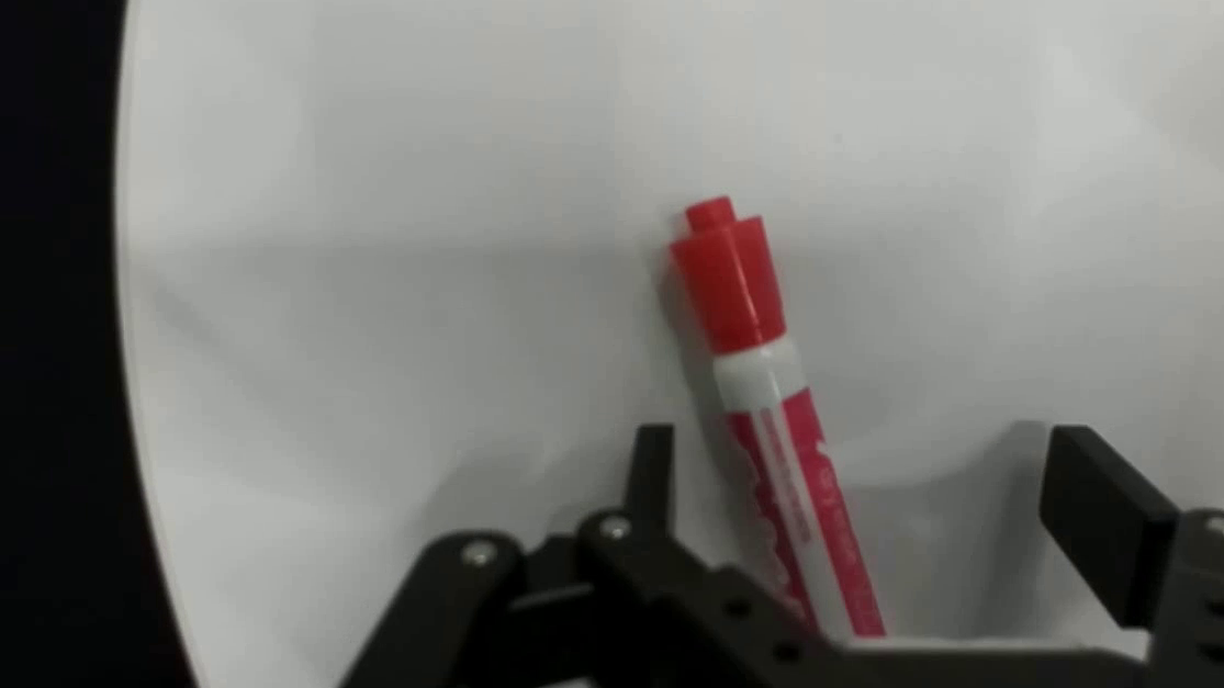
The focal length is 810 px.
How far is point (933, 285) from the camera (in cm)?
16.6
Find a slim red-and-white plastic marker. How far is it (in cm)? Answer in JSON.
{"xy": [725, 254], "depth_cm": 15.1}
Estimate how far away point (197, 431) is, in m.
0.17
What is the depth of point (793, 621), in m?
0.09
